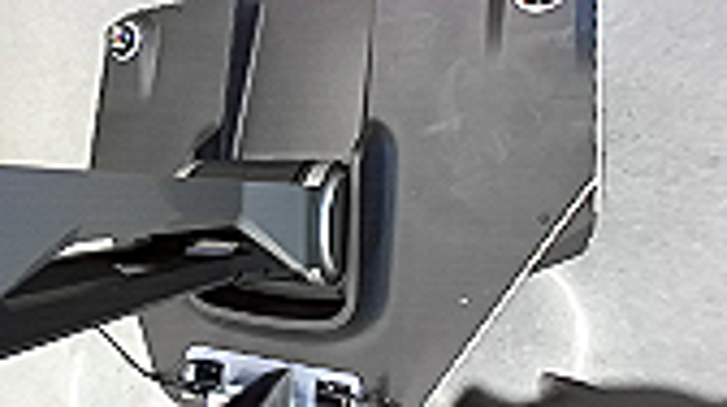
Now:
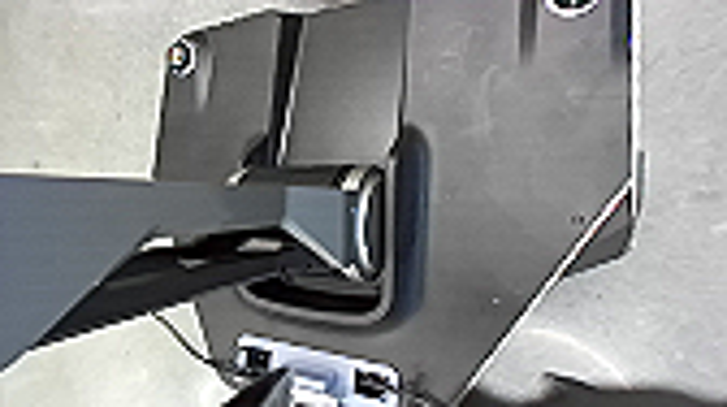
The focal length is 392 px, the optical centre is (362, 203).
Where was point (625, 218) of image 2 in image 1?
[586, 219]
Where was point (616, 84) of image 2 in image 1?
[581, 83]
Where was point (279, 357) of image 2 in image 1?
[231, 369]
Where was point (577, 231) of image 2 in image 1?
[543, 231]
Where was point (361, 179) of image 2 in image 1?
[324, 176]
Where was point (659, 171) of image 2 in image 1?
[612, 170]
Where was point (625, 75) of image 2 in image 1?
[588, 76]
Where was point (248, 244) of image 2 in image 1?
[199, 246]
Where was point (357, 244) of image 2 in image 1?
[319, 245]
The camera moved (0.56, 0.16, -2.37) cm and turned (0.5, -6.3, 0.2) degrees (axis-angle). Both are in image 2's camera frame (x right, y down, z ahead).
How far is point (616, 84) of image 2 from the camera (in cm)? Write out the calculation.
Same point in image 1: (581, 83)
Lens distortion: small
Without the rotation = (581, 83) rotated by (-0.5, 6.3, -0.2) degrees = (640, 77)
Parallax in x = 640 − 616 = 24 px
Pixels from centre = 640 − 362 = 278 px
Depth = (focal length × move right − pixels from centre × move ahead) / parallax = (392 × 0.56 − 278 × (-2.37)) / 24 = (219.52 − (-658.86)) / 24 = 878.38 / 24 = 36.6 cm
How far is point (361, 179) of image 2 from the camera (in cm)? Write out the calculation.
Same point in image 1: (324, 176)
Lens distortion: small
Without the rotation = (324, 176) rotated by (-0.5, 6.3, -0.2) degrees = (367, 180)
Parallax in x = 367 − 361 = 6 px, too small to triangulate
Depth by eye ≈ 37.9 cm
